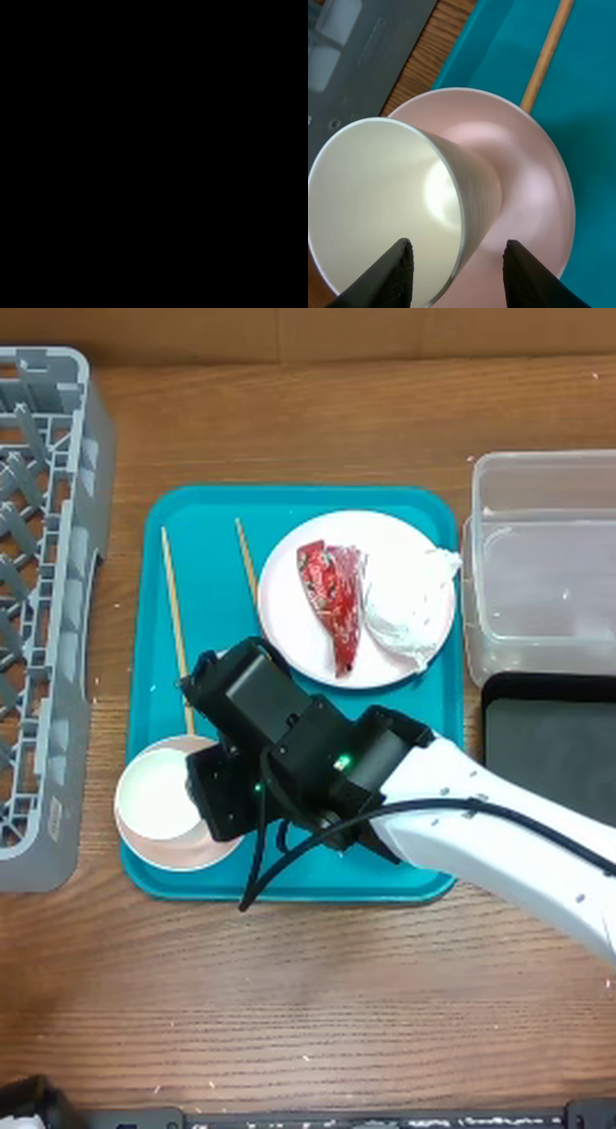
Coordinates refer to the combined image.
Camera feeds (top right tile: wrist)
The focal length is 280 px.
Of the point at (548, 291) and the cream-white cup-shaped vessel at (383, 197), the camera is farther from the cream-white cup-shaped vessel at (383, 197).
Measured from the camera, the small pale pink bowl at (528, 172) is 0.136 metres away.
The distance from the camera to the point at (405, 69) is 0.211 metres.
